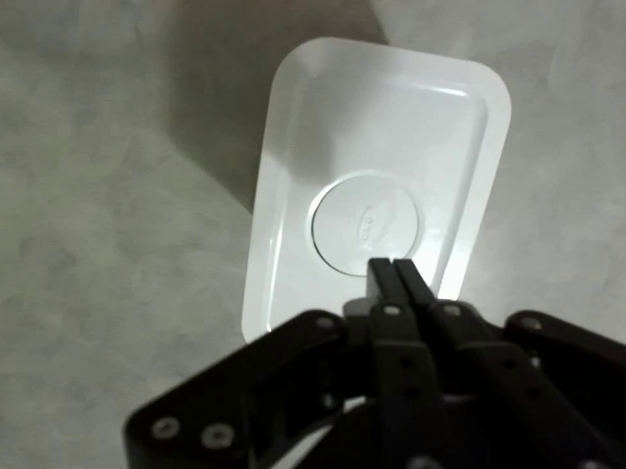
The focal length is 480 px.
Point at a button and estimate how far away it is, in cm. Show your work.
Location: (343, 225)
Endpoints: (313, 244), (414, 200)
Apparent span = √((414 - 313)² + (244 - 200)²) = 110 px
Real span ≈ 5.1 cm
Depth = focal length × real span / apparent span = 480 × 5.1 / 110 = 22.3 cm
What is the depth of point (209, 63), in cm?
34.8
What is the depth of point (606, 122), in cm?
37.1
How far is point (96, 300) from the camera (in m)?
0.416
